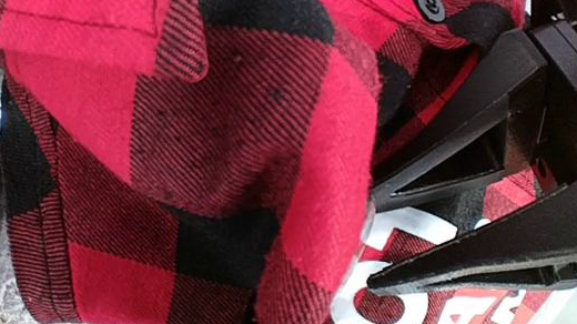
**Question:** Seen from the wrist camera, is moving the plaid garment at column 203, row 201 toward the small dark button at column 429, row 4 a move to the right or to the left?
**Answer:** Right.

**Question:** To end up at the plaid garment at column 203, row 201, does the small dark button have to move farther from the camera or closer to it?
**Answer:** Closer.

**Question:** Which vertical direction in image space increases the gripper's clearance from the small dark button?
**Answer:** Down.

